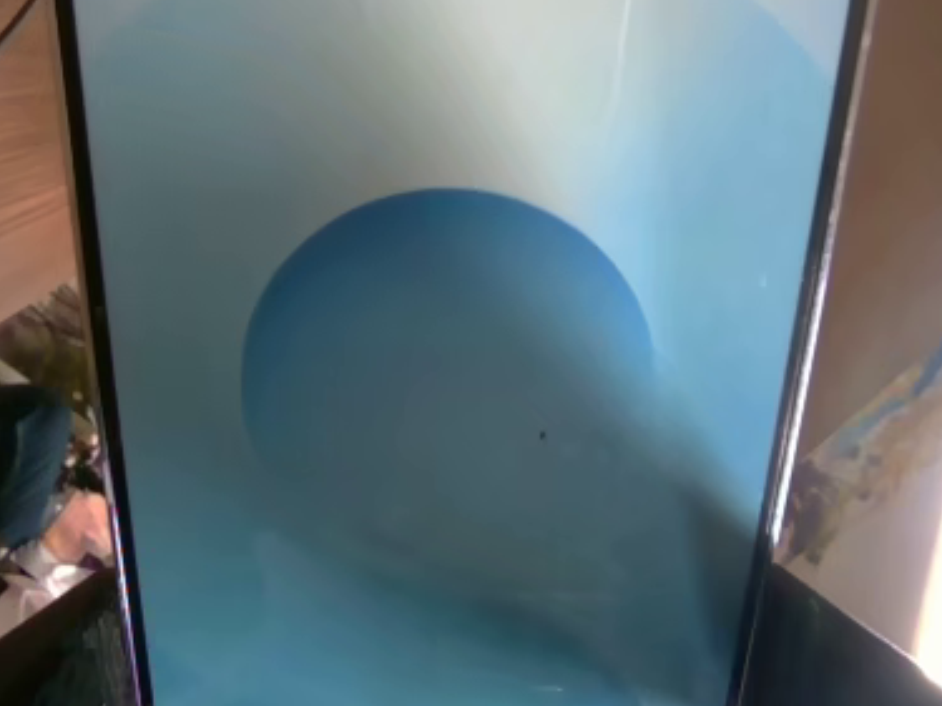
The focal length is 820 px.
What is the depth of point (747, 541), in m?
0.09
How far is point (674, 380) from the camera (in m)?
0.08
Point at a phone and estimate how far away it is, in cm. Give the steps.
Location: (455, 99)
Edge pixels: (89, 321), (812, 321)
Apparent span = 812 - 89 = 723 px
Real span: about 7.0 cm
Depth = focal length * real span / apparent span = 820 * 7.0 / 723 = 7.9 cm
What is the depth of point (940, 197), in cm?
81.8
